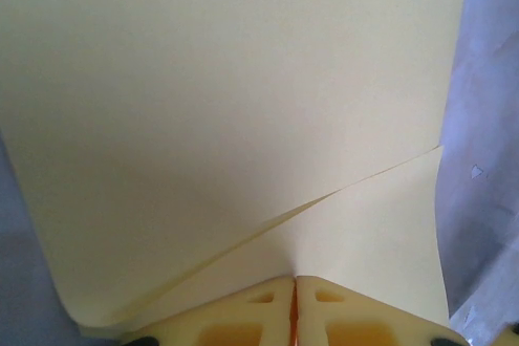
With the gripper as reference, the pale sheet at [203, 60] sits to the left.
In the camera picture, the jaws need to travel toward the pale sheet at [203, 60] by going up.
